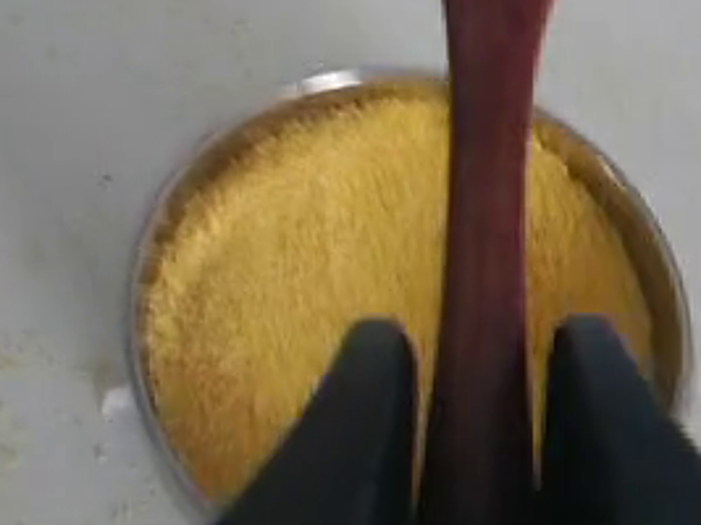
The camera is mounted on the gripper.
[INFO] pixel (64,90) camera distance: 428 mm
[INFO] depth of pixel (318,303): 345 mm
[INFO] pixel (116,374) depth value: 380 mm
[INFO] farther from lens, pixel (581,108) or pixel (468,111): pixel (581,108)
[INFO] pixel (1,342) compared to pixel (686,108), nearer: pixel (1,342)
